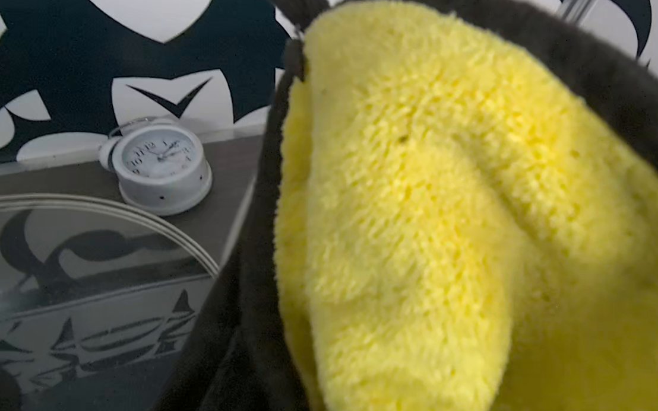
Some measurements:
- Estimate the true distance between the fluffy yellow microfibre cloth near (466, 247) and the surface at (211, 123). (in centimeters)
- 51.4 centimeters
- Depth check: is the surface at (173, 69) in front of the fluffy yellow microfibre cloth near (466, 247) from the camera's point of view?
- Nope.
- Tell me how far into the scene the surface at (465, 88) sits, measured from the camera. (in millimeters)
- Around 56 millimeters.
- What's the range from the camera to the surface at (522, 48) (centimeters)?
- 5.7 centimeters or so.
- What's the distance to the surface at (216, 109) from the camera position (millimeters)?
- Estimated at 522 millimeters.
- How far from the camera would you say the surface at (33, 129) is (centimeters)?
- About 46.5 centimeters.
